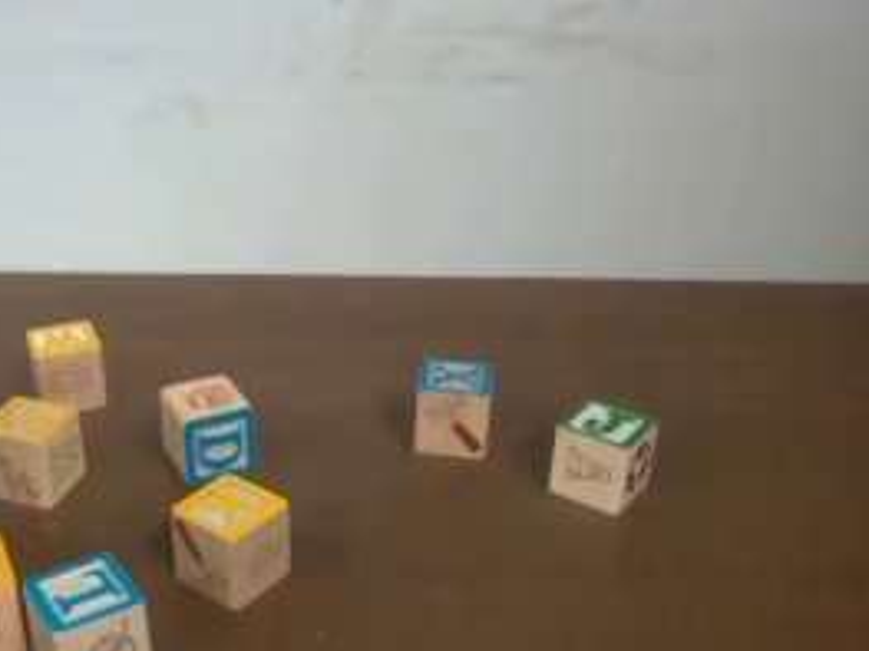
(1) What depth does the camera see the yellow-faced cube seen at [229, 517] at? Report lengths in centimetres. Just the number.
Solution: 36.9
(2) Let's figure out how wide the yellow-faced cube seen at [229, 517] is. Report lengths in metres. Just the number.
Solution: 0.039
